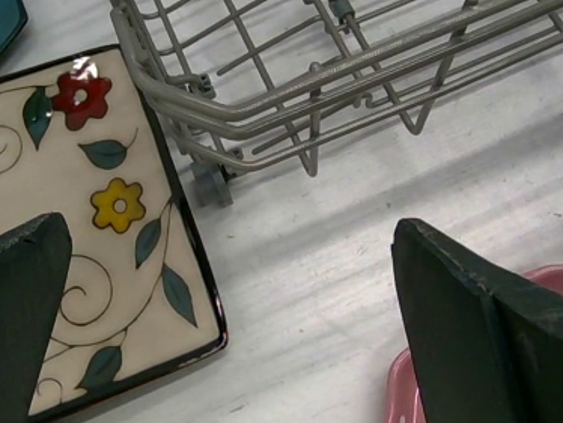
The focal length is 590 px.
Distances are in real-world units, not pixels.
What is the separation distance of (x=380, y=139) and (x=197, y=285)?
0.461 ft

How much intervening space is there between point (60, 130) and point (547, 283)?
293 mm

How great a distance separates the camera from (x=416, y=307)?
131mm

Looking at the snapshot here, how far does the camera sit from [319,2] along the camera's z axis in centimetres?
33.3

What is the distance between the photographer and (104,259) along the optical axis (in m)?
0.34

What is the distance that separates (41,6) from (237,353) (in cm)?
28.1

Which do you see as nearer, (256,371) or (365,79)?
(365,79)

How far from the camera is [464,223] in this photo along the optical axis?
0.35m

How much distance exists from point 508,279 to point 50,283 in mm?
98

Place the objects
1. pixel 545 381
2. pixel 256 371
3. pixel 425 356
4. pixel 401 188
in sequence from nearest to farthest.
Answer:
pixel 545 381 < pixel 425 356 < pixel 256 371 < pixel 401 188

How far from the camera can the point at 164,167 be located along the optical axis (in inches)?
13.87

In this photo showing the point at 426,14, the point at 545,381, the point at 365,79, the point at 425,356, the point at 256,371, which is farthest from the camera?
the point at 426,14

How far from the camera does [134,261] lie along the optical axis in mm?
338

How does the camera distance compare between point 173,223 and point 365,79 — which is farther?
point 173,223

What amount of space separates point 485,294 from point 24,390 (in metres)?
0.09

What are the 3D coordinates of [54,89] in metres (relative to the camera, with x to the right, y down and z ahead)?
(-0.146, -0.079, 0.369)

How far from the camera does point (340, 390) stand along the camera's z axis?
0.32 m

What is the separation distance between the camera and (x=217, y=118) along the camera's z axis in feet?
0.68

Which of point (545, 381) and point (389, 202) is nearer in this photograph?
point (545, 381)

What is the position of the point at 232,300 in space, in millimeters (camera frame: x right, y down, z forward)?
(-28, 50, 340)

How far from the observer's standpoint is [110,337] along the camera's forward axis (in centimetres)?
32.3

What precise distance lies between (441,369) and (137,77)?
148 mm

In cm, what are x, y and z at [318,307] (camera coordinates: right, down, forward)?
(2.0, 5.3, 33.7)
